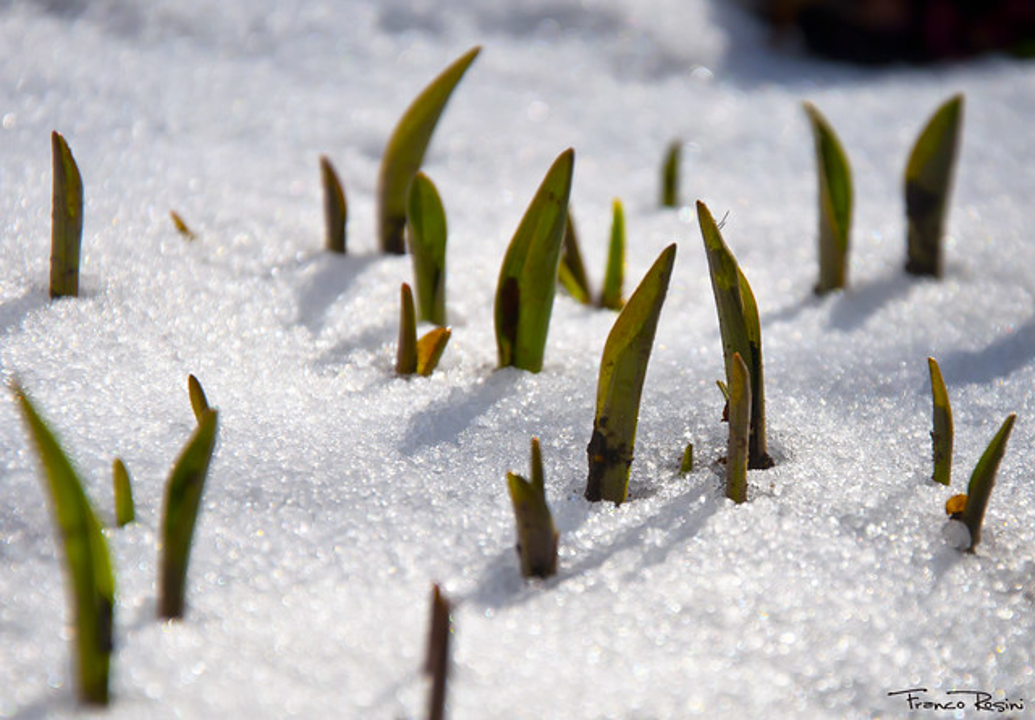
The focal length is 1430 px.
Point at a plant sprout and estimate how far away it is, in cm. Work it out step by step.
Pixel: (76, 559)
Opposite edges: (15, 384), (105, 704)
Size in the image = sqrt((105 - 15)^2 + (704 - 384)^2) = 332 px
Real size ≈ 6.5 cm
Distance from the camera = focal length * real size / size in the image = 1430 * 6.5 / 332 = 28.0 cm
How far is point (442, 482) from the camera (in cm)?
36.8
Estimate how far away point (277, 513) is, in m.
0.350
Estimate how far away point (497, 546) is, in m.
0.347
